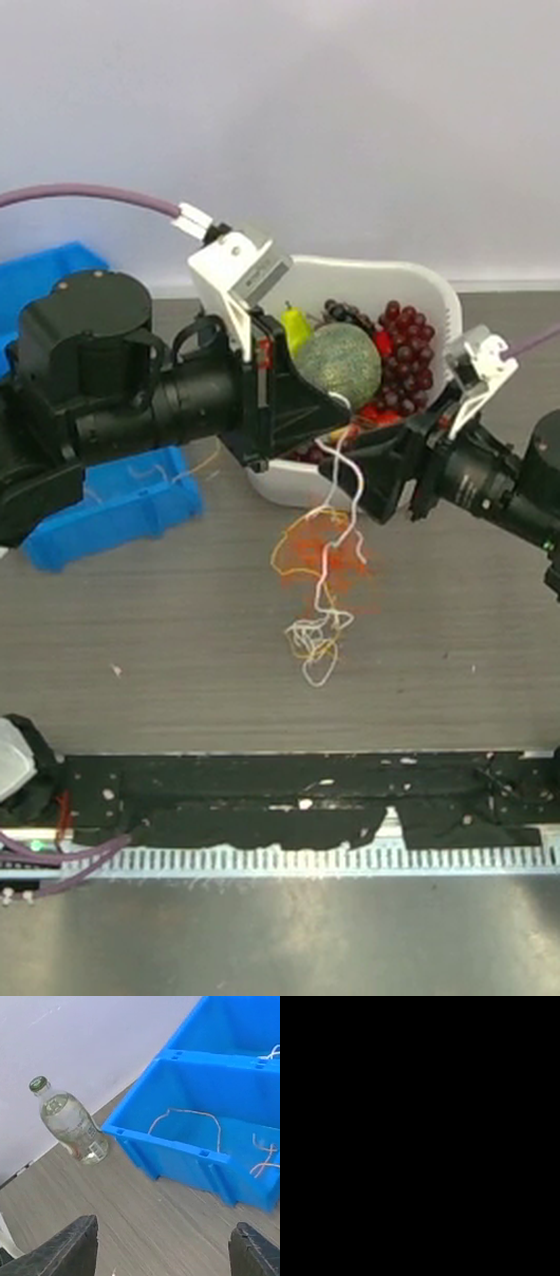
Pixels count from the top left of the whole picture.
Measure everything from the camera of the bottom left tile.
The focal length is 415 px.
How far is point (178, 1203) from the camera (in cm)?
58.1
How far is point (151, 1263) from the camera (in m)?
0.542
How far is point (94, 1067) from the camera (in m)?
0.812
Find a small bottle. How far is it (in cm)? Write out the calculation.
Location: (74, 1126)
Edges: (33, 1078), (101, 1159)
Size in the image = sqrt((101 - 33)^2 + (1159 - 1078)^2) = 106 px
Physical size: about 17.0 cm
Distance = focal length * physical size / size in the image = 415 * 17.0 / 106 = 66.6 cm
